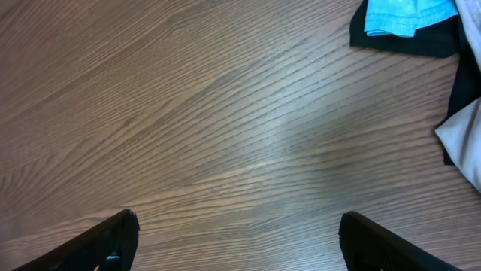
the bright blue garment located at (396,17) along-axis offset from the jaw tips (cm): 18.2
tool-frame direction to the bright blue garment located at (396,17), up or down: up
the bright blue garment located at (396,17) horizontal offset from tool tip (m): right: 0.148
